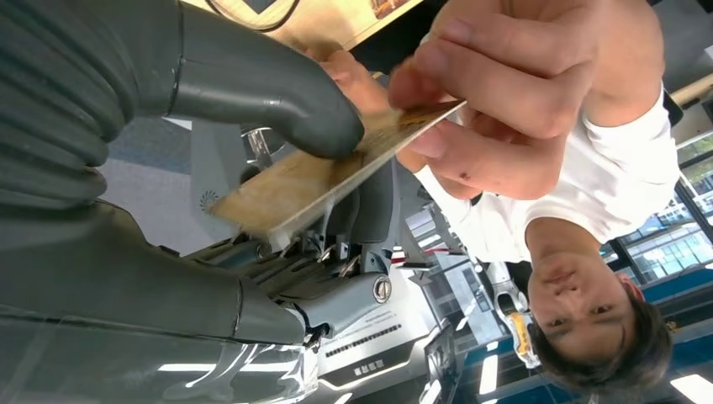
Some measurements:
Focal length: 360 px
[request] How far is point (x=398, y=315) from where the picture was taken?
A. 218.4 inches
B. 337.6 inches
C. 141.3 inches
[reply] A
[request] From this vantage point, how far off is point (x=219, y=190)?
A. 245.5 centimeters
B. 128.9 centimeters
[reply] B
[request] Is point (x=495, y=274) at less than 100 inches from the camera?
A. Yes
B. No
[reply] A
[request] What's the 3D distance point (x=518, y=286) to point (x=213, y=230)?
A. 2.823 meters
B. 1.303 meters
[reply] B
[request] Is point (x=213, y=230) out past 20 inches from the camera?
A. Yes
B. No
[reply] A
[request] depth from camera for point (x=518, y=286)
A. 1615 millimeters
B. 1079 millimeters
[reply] A
